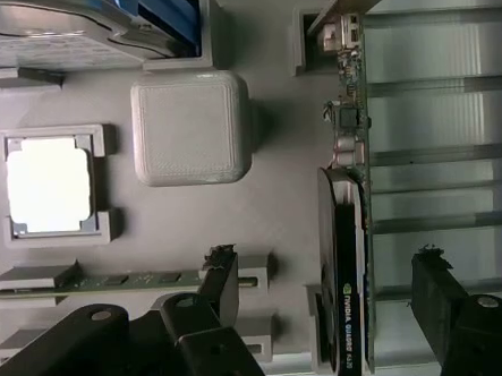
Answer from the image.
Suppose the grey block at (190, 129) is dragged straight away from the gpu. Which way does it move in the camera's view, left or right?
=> left
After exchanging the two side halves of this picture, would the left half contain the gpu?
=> yes
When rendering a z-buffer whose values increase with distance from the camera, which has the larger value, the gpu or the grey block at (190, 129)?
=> the gpu
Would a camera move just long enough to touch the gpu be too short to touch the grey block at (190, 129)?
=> no
